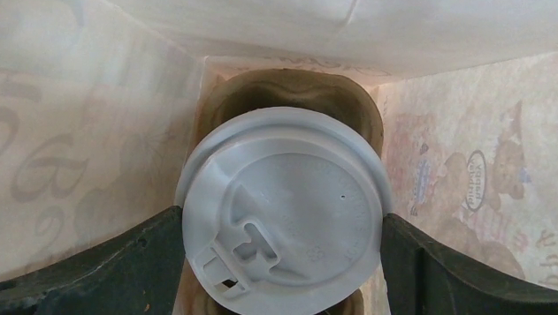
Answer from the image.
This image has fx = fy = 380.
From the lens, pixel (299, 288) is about 0.140 m away.
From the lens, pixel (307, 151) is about 0.136 m away.
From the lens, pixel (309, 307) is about 0.140 m away.
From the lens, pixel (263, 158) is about 0.138 m away.
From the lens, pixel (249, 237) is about 0.139 m away.
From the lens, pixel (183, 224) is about 0.140 m away.
